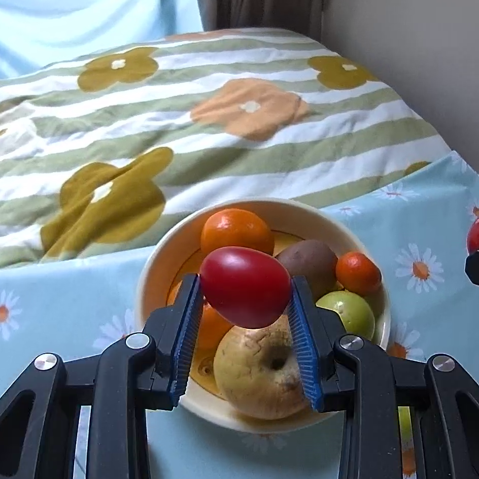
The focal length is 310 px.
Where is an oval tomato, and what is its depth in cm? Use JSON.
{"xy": [243, 283], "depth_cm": 10.3}
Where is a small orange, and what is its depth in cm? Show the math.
Pixel: (240, 228)
Endpoints: (202, 231), (271, 231)
Size in pixels = 271 - 202 = 69 px
True size ~ 5.6 cm
Distance = focal length * true size / size in pixels = 310 * 5.6 / 69 = 25.2 cm
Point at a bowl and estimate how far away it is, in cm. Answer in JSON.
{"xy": [178, 255], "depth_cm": 26.5}
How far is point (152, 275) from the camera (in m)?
0.238
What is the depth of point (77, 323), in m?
0.234
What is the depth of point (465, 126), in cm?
76.3
